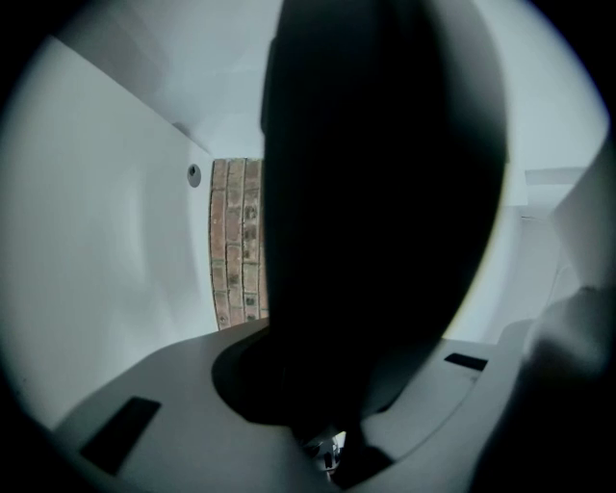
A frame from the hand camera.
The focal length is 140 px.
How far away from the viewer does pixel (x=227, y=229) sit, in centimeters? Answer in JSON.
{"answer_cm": 42.9}
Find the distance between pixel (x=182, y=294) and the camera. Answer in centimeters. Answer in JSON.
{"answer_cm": 35.2}
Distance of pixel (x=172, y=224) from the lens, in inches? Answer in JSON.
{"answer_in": 11.9}
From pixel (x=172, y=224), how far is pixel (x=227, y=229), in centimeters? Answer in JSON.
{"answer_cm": 16.3}
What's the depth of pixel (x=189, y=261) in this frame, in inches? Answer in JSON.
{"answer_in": 15.3}
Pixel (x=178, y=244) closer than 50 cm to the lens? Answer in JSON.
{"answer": true}
